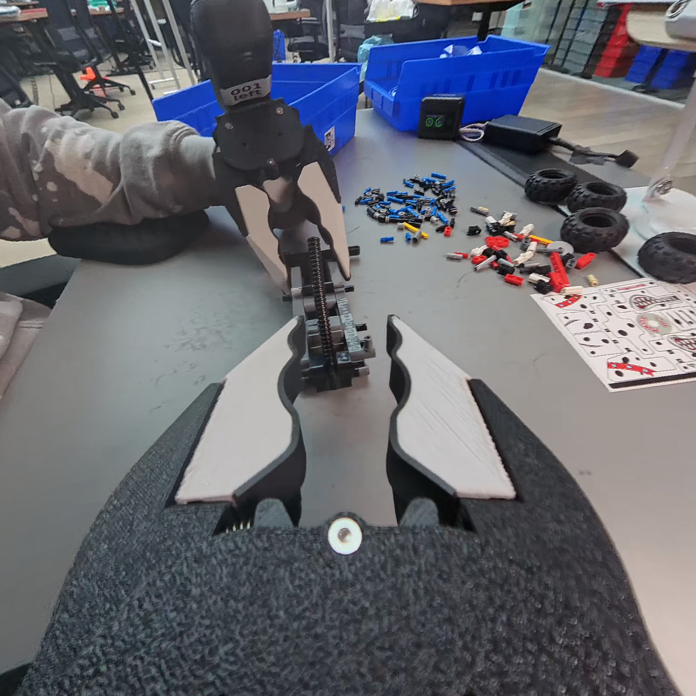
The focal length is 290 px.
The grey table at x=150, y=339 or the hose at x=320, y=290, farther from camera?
Probably the grey table.

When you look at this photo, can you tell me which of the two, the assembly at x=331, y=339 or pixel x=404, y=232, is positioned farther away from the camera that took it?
pixel x=404, y=232

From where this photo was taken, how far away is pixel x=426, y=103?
Approximately 0.512 m.

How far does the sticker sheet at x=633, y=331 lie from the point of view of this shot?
0.241 m.

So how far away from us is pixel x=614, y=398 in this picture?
Close to 0.204 m.

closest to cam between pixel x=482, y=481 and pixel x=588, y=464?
The closer one is pixel x=482, y=481.

